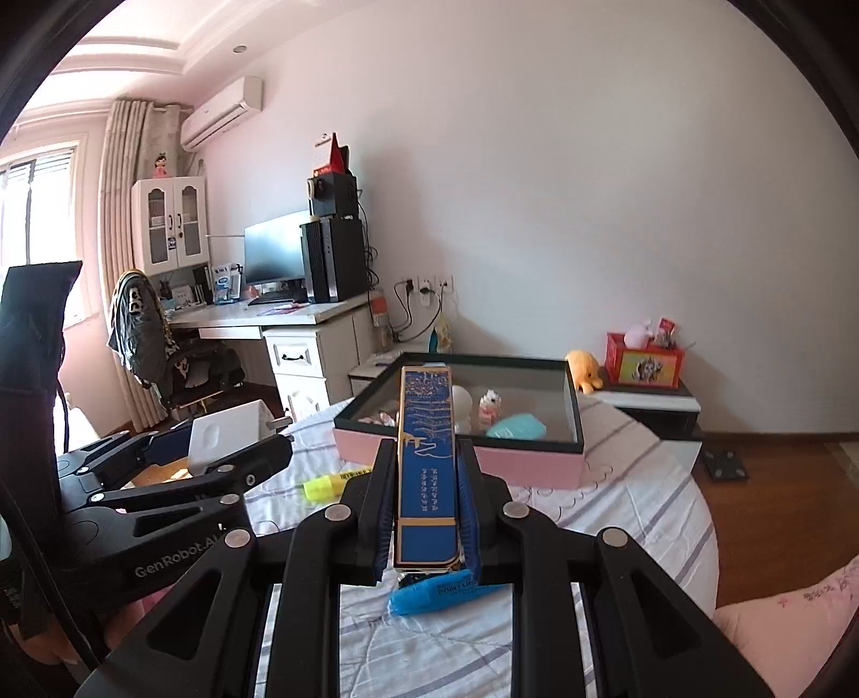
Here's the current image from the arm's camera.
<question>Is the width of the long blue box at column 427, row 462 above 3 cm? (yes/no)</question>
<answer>No.</answer>
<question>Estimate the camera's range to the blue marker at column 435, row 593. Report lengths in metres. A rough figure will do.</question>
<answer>About 0.20 m.</answer>
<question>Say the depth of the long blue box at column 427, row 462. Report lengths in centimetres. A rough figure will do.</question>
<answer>About 10 cm.</answer>
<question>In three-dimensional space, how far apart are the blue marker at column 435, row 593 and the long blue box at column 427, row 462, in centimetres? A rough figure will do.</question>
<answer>About 17 cm.</answer>
